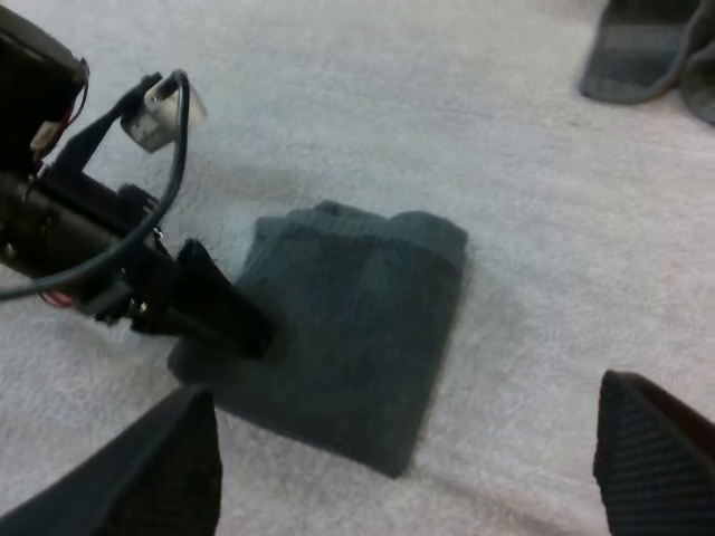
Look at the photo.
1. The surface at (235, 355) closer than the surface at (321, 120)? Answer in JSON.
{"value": true}
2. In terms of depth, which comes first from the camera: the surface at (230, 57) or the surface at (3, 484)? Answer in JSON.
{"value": "surface at (3, 484)"}
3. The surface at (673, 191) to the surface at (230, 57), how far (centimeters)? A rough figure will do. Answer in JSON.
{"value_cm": 35}
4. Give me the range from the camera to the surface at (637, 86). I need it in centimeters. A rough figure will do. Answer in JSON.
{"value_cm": 46}
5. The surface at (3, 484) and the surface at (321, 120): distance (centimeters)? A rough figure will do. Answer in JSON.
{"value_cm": 32}
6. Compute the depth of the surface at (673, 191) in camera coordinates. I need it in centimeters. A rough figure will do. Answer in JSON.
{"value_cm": 43}
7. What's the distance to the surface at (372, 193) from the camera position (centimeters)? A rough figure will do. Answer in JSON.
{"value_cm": 47}
